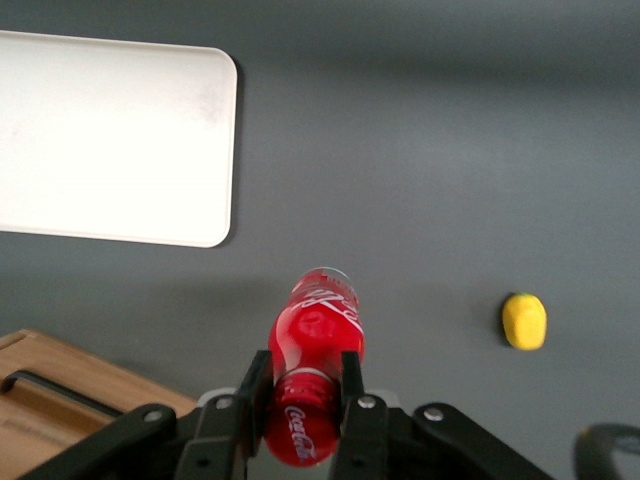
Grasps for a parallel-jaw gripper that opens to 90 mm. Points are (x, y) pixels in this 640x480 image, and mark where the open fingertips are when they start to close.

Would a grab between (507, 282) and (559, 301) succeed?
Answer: No

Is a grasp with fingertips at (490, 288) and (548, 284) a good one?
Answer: No

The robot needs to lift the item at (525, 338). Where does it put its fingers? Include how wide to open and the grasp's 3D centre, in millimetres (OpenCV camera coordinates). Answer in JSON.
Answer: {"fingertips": [[491, 324], [549, 310]], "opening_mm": 85, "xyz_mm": [281, 111, 551]}

